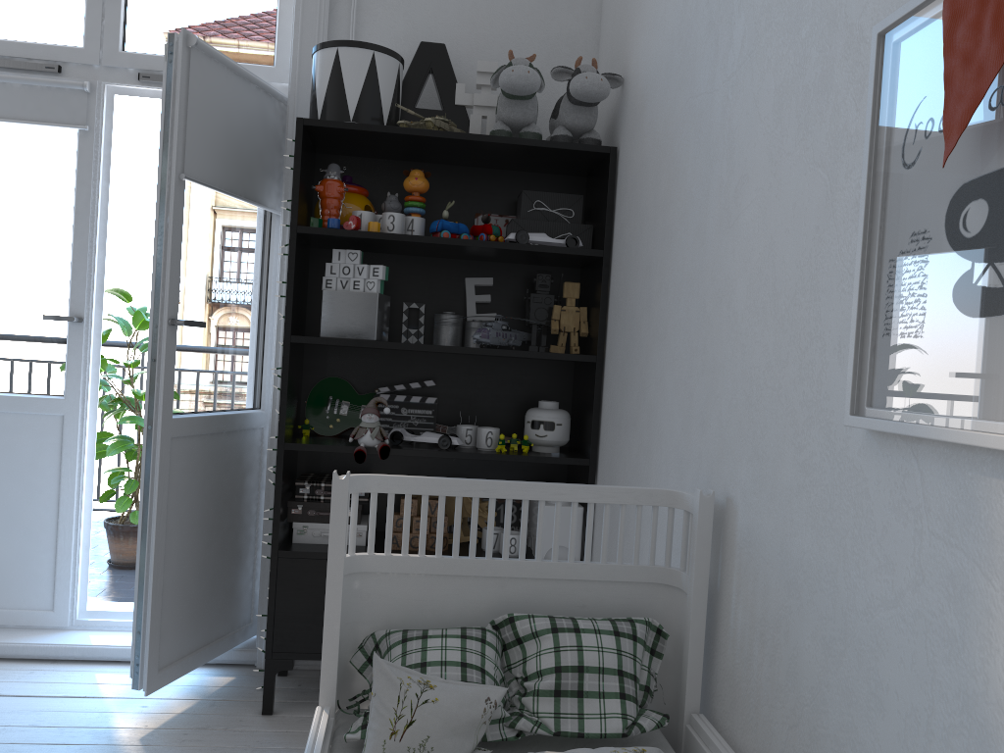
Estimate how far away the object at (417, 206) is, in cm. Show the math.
Edge pixels: (417, 168), (414, 235)
Real span ≈ 19.6 cm
Span in pixels = sqrt((417 - 414)^2 + (235 - 168)^2) = 67 px
Focal length ≈ 870 px
Distance from the camera = focal length * real span / span in pixels = 870 * 19.6 / 67 = 254.5 cm
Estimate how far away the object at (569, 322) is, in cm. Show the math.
Edge pixels: (566, 281), (563, 353)
Real span ≈ 22.0 cm
Span in pixels = sqrt((566 - 563)^2 + (353 - 281)^2) = 72 px
Distance from the camera = focal length * real span / span in pixels = 870 * 22.0 / 72 = 265.8 cm
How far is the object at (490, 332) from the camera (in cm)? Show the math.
Edge pixels: (434, 329), (547, 335)
Real span ≈ 34.1 cm
Span in pixels = sqrt((547 - 434)^2 + (335 - 329)^2) = 113 px
Distance from the camera = focal length * real span / span in pixels = 870 * 34.1 / 113 = 262.5 cm
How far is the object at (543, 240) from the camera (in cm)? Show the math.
Edge pixels: (505, 236), (582, 242)
Real span ≈ 22.8 cm
Span in pixels = sqrt((582 - 505)^2 + (242 - 236)^2) = 77 px
Distance from the camera = focal length * real span / span in pixels = 870 * 22.8 / 77 = 257.6 cm
